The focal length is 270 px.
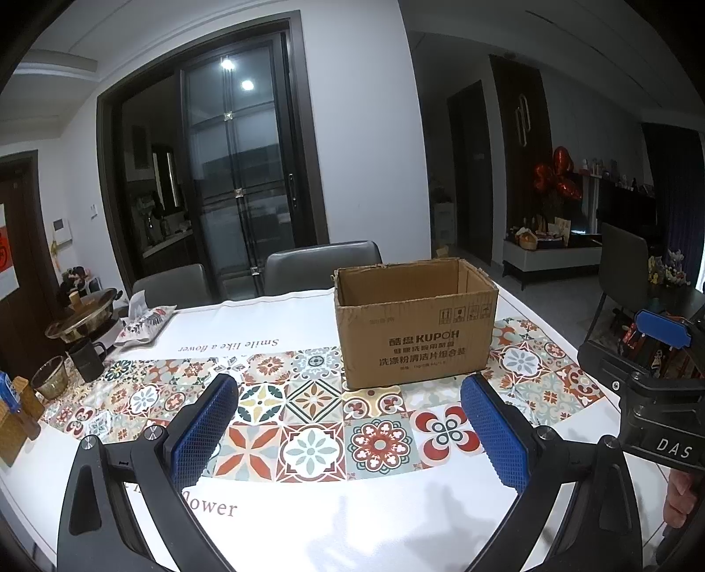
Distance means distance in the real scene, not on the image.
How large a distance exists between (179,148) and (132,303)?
49.26 inches

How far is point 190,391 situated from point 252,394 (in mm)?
141

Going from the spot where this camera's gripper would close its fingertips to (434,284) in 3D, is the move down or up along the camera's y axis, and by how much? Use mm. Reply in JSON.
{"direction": "up", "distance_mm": 62}

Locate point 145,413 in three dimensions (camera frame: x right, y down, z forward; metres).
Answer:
(-0.388, 0.218, 0.372)

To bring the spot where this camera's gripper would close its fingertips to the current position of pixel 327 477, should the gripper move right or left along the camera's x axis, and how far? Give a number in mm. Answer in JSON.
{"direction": "left", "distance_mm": 27}

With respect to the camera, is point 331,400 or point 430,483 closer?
point 430,483

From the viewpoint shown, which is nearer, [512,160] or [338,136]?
[338,136]

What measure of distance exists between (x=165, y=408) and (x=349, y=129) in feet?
4.753

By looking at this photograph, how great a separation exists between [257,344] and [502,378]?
49.0 cm

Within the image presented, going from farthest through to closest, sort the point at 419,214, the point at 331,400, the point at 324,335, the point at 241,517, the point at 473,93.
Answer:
the point at 473,93, the point at 419,214, the point at 324,335, the point at 331,400, the point at 241,517

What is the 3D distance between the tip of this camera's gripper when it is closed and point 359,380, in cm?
28.6

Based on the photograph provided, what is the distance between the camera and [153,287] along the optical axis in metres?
0.845

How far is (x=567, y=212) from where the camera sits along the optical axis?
81.87 inches

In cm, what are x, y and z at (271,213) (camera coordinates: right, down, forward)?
(-46.9, -51.5, 152.5)

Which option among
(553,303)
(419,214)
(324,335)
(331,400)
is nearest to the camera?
(331,400)

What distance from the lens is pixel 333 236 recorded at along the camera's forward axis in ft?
4.931

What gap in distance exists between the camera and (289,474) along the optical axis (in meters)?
0.283

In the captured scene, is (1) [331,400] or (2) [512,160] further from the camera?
(2) [512,160]

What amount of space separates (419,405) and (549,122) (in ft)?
10.098

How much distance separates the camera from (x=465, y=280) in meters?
0.452

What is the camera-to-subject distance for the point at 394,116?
4.013ft

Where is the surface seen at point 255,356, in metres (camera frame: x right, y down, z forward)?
(-0.193, 0.118, 0.528)

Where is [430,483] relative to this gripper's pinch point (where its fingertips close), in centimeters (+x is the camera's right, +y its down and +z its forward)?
(9.4, 17.9, 12.1)

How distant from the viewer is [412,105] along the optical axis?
1.195 metres

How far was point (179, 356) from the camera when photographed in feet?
1.798

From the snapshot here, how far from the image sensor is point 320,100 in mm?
1162

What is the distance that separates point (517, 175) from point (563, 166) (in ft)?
2.010
